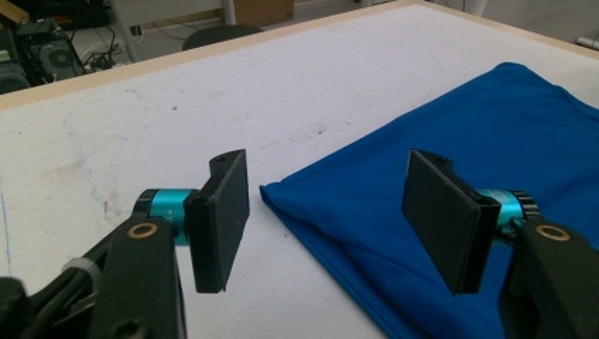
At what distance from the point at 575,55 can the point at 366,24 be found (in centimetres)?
30.0

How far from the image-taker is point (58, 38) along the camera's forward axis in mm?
1284

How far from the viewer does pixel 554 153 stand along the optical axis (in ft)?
0.88

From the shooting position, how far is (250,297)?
0.17m

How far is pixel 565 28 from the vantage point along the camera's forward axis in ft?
7.81

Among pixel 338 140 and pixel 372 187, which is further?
pixel 338 140

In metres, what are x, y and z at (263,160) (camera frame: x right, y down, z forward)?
(-0.030, -0.008, 0.258)

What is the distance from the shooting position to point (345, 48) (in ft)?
1.40

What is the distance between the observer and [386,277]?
0.572 feet

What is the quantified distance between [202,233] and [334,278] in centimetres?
12.7

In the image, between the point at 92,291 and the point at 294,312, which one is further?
the point at 294,312

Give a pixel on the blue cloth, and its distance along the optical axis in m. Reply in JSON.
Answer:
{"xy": [454, 134], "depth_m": 0.283}

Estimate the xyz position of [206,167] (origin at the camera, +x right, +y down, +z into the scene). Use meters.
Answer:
(-0.076, -0.002, 0.251)

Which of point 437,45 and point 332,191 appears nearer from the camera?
point 332,191

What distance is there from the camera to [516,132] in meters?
0.29

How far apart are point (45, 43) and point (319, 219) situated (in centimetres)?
161.5

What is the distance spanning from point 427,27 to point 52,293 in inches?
22.55

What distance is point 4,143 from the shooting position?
26.7 centimetres
